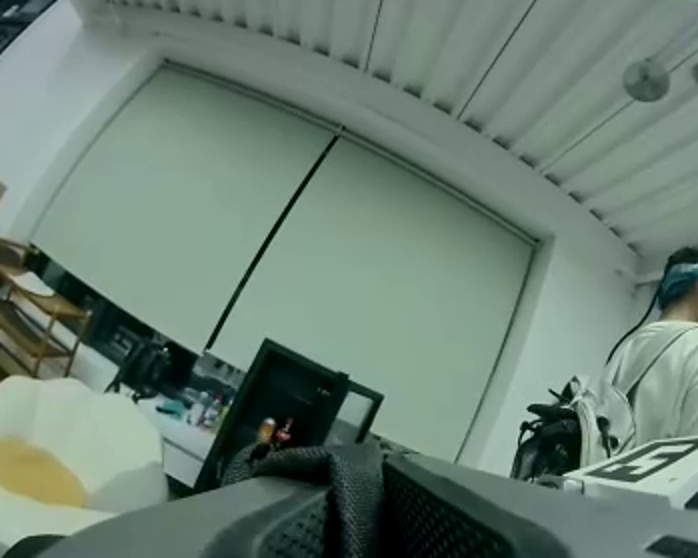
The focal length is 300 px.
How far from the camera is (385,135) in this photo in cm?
200.2

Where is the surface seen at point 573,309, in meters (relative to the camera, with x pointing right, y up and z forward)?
(1.562, -0.186, 1.785)

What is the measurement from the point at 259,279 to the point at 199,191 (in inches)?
29.22

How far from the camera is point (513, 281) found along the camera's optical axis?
1.992 m

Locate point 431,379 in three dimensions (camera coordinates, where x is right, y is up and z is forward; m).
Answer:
(0.507, -0.621, 1.766)

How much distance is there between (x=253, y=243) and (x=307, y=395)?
3.341ft

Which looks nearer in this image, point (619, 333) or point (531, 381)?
point (531, 381)

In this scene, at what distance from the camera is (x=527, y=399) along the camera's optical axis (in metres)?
1.601

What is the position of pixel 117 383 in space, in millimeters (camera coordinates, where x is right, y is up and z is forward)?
(-1282, -539, 1394)

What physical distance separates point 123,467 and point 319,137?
2173 mm

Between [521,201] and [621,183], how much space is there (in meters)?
0.706

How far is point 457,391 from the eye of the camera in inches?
69.49

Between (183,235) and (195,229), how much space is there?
8.5cm

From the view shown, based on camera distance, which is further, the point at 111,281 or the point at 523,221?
the point at 523,221

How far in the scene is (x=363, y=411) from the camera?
1.349 m

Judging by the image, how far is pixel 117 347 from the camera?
182.2 centimetres

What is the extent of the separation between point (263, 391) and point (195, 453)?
1.996 ft

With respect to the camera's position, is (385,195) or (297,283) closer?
(297,283)

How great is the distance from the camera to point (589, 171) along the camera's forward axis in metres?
1.621

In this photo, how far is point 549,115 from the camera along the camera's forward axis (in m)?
1.476

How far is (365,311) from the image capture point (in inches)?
71.80
